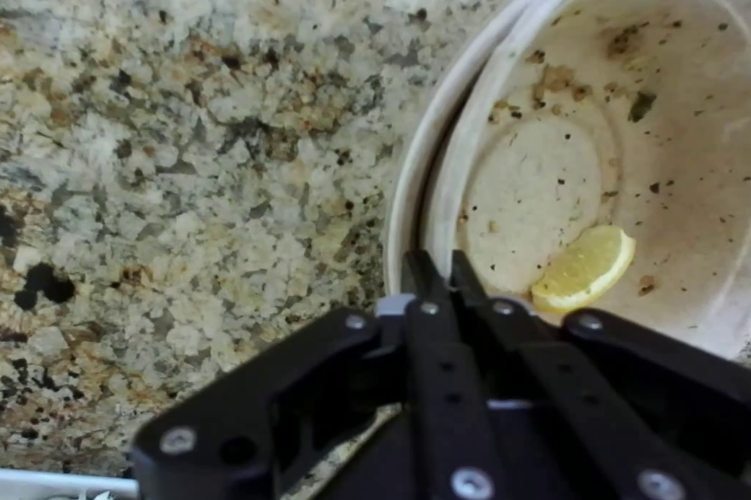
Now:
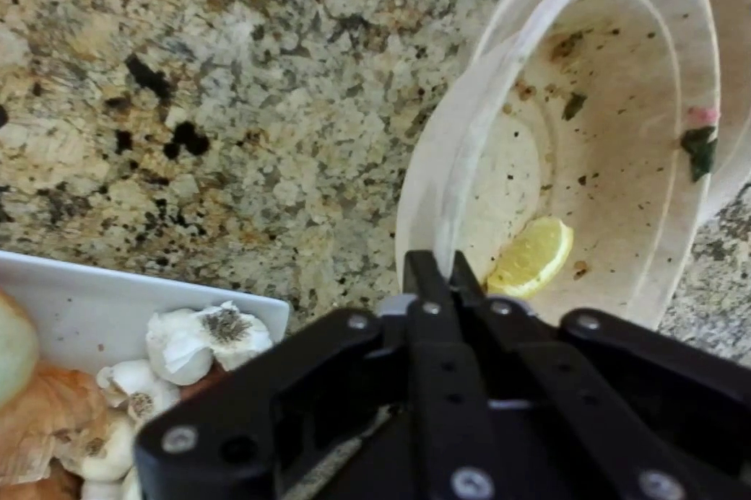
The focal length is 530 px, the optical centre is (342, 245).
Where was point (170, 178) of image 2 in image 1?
[27, 333]
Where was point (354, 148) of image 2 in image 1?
[268, 280]
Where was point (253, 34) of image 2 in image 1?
[117, 152]
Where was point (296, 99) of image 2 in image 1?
[184, 225]
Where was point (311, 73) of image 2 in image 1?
[200, 193]
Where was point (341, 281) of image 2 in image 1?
hidden
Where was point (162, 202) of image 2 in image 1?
[21, 362]
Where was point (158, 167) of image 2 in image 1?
[10, 320]
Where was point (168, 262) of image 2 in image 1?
[38, 435]
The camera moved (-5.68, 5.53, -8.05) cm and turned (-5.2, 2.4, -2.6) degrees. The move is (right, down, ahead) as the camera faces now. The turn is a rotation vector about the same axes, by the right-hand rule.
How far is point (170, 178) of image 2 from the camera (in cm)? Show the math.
In image 1: (27, 333)
Lens distortion: small
Corrected for the turn = (27, 333) rotated by (5.2, -2.4, 2.6) degrees = (-3, 271)
Disparity in x = -3 − 170 = -173 px
Pixels from centre = -3 − 342 = -345 px
Depth = (focal length × move right − pixels from centre × move ahead) ÷ disparity = (530 × (-5.68) − (-345) × (-8.05)) ÷ (-173) = (-3010.4 − 2777.25) ÷ (-173) = -5787.65 ÷ (-173) = 33.5 cm
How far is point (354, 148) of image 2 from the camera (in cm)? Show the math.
In image 1: (268, 280)
Lens distortion: small
Corrected for the turn = (268, 280) rotated by (5.2, -2.4, 2.6) degrees = (245, 228)
Disparity in x = 245 − 354 = -109 px
Pixels from centre = 245 − 342 = -97 px
Depth = (focal length × move right − pixels from centre × move ahead) ÷ disparity = (530 × (-5.68) − (-97) × (-8.05)) ÷ (-109) = (-3010.4 − 780.85) ÷ (-109) = -3791.25 ÷ (-109) = 34.8 cm
